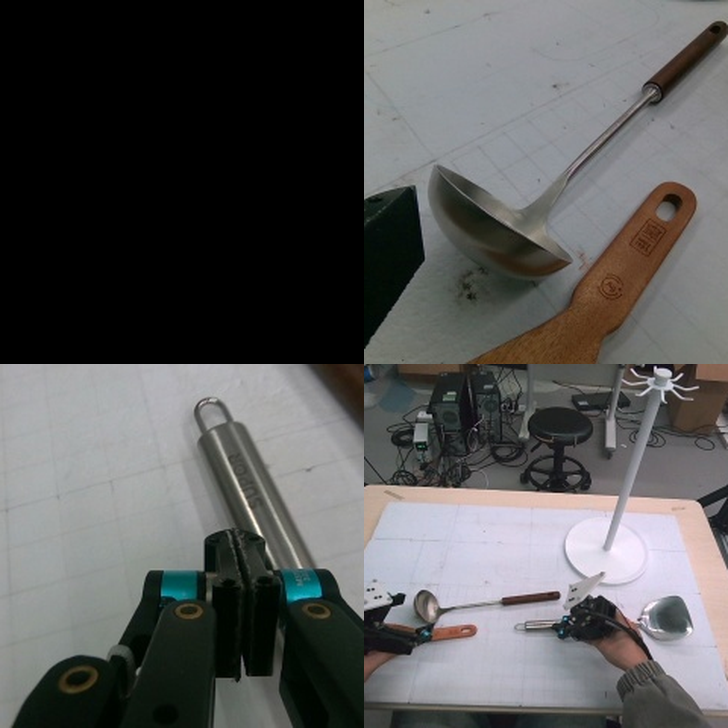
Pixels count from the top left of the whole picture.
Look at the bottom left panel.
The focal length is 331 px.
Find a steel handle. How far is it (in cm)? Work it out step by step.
Position in the image: (246, 486)
Endpoints: (224, 500), (270, 477)
Apparent size = sqrt((270 - 224)^2 + (500 - 477)^2) = 51 px
True size ≈ 2.1 cm
Depth = focal length * true size / apparent size = 331 * 2.1 / 51 = 13.6 cm
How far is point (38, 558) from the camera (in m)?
0.135
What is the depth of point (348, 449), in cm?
14.0
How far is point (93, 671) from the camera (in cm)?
5.7
